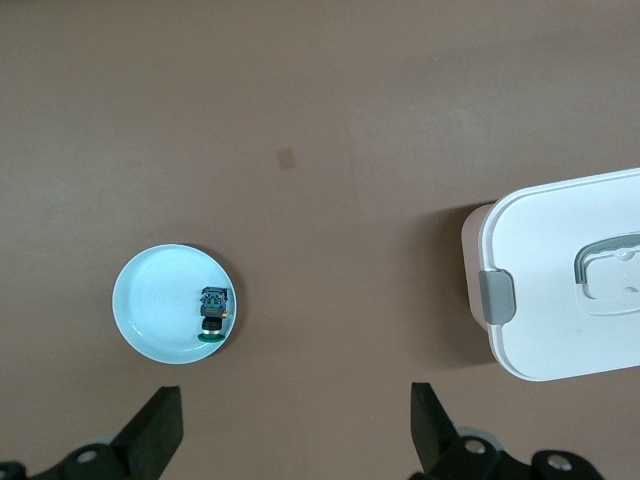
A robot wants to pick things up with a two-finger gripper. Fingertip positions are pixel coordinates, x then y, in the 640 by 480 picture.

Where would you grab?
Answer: [[197, 326], [220, 353]]

